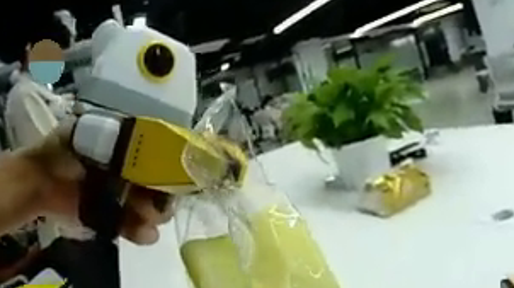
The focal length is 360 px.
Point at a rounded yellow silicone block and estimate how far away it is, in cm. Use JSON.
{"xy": [211, 263], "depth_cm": 10.0}
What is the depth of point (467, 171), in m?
0.774
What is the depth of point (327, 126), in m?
0.877
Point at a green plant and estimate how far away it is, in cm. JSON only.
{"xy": [359, 104], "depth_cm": 84.0}
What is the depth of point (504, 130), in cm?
99.1
